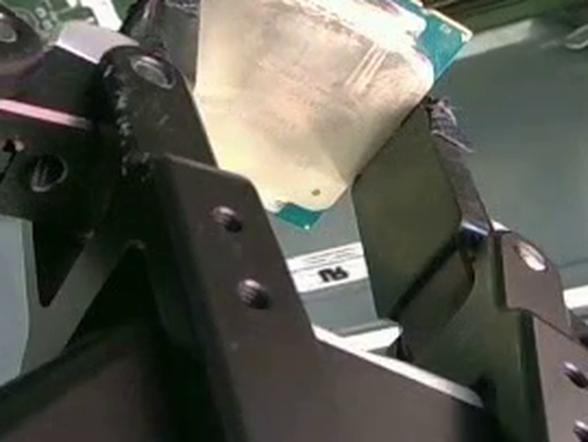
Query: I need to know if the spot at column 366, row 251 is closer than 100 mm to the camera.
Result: nope
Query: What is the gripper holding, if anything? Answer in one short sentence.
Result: It is holding a computer chip that looks like a CPU, with a silvery metal lid and teal edges.
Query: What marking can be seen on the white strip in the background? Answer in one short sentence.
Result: It has a small black symbol that looks like slanted, stylised letters.
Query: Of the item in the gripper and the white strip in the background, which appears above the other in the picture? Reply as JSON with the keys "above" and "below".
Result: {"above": "item in the gripper", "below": "white strip"}
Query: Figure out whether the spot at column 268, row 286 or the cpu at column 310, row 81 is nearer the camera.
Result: the spot at column 268, row 286
